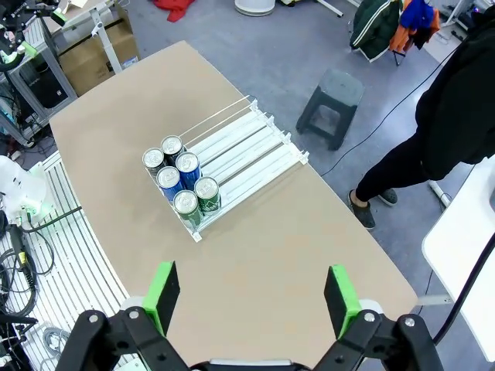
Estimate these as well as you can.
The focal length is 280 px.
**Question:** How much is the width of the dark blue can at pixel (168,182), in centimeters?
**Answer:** 4.7

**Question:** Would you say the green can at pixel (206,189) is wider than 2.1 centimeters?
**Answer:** yes

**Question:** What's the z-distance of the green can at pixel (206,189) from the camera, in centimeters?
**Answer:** 58.1

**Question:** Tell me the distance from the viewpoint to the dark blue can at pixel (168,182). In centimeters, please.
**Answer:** 58.3

